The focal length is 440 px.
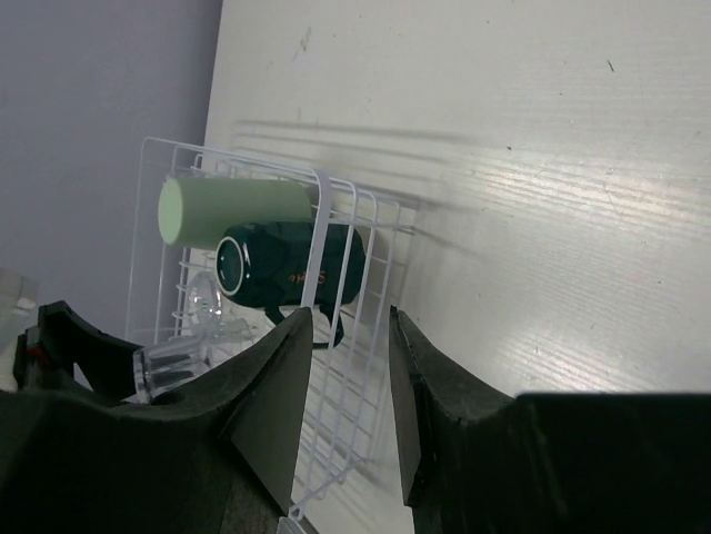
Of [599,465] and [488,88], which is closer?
[599,465]

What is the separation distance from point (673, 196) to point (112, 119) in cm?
70.2

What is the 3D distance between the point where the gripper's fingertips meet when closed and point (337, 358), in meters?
0.319

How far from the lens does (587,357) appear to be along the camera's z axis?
0.903 feet

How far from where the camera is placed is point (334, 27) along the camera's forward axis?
46.3 cm

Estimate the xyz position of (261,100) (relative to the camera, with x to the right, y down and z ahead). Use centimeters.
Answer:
(-13.6, -21.5, 57.3)

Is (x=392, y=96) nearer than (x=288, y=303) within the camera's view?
No

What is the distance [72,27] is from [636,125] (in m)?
0.689

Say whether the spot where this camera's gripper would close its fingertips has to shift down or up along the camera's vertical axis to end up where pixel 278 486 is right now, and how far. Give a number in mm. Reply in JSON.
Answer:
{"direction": "down", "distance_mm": 32}

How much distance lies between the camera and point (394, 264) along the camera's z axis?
0.398 metres

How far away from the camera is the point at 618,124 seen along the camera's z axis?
0.864 ft

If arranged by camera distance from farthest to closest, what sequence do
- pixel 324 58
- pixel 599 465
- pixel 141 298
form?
pixel 141 298 → pixel 324 58 → pixel 599 465

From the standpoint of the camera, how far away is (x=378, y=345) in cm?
41.4

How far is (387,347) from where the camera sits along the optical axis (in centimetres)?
40.4

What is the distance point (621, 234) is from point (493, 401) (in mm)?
235

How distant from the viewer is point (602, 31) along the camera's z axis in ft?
0.886

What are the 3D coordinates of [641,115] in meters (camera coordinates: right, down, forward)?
(0.164, -0.088, 0.254)

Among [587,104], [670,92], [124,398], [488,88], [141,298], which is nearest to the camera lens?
[670,92]

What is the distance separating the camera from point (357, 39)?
0.438 meters

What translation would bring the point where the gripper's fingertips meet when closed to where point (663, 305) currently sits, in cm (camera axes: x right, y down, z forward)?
(17.6, 0.5, 9.6)

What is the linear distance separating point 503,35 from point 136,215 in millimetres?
613

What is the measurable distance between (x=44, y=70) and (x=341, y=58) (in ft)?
1.392

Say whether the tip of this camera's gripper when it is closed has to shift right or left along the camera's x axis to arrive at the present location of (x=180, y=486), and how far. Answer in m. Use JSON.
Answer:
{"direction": "left", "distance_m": 0.019}

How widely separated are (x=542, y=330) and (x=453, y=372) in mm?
232

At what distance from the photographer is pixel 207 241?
1.301ft

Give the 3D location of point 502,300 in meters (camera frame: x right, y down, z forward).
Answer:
(0.102, 0.027, 0.319)

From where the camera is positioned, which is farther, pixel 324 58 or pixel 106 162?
pixel 106 162
